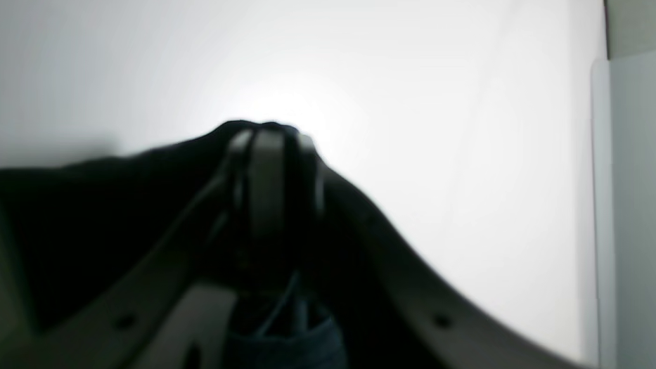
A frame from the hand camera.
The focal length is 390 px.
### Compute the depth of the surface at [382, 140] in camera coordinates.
29.8 centimetres

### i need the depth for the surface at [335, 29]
26.8 centimetres

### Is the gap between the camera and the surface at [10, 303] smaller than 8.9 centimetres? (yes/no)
no

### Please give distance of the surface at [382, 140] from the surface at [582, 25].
37.0 centimetres

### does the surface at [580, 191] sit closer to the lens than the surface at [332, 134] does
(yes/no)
no

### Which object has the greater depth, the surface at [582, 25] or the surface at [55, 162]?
the surface at [582, 25]

